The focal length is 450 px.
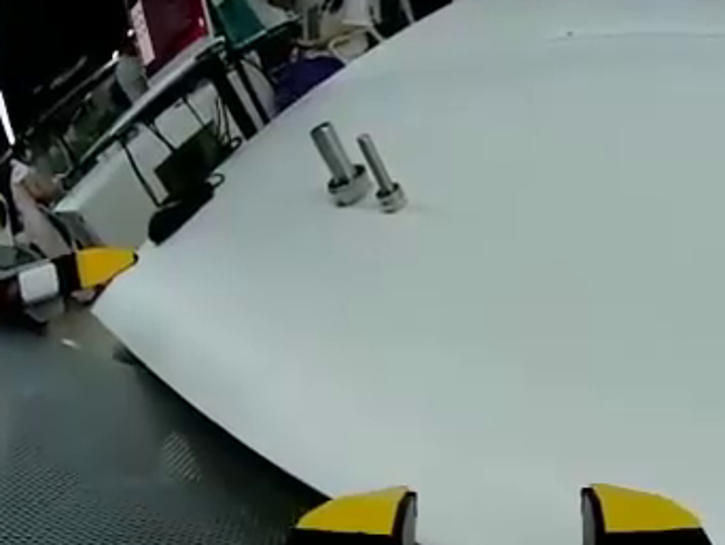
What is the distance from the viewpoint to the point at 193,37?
71.4cm

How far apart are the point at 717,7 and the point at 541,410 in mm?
679

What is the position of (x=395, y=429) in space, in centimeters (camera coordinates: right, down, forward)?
(1.3, 7.1, 19.5)

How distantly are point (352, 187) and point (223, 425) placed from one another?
0.21 m

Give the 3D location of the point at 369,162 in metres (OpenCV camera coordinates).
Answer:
(0.003, -0.078, 0.312)

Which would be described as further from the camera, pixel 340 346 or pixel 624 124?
pixel 624 124

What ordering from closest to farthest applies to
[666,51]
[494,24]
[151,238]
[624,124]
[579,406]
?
[579,406]
[624,124]
[666,51]
[151,238]
[494,24]

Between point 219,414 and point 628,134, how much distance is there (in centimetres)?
34.0

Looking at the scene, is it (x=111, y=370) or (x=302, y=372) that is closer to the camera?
(x=302, y=372)

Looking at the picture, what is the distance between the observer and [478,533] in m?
0.14

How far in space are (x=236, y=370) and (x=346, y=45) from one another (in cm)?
242.4

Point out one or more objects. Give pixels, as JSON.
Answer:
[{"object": "grey mesh chair", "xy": [92, 510]}]

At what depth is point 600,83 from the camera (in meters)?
0.35

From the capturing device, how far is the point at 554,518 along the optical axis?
13.1cm

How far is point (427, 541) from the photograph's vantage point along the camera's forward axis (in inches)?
5.85

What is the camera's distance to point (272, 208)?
1.485ft

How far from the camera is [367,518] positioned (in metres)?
0.09

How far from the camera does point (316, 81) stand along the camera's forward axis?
225.1cm
